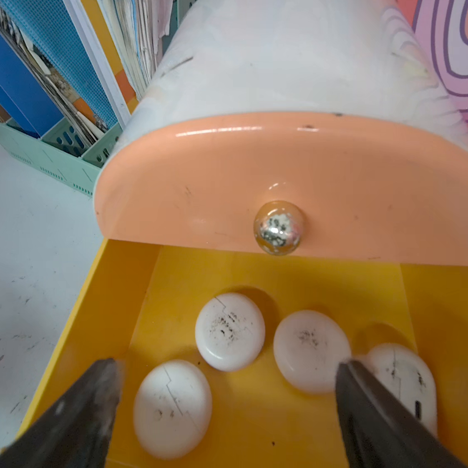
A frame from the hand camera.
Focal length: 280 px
Getting the yellow drawer at <453, 314> to the gold knob means moving it which way on screen, right or left?
A: left B: right
Answer: A
To get to the gold knob, what vertical direction in the photo does the yellow drawer at <453, 314> need to move in?
A: up B: down
Answer: A
